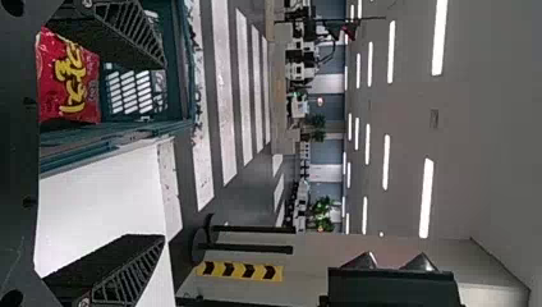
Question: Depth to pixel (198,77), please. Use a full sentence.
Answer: From the lens, pixel (198,77) is about 257 centimetres away.

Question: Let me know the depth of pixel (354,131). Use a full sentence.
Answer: Pixel (354,131) has a depth from the camera of 1103 centimetres.

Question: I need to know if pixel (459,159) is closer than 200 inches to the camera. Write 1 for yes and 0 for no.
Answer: 1

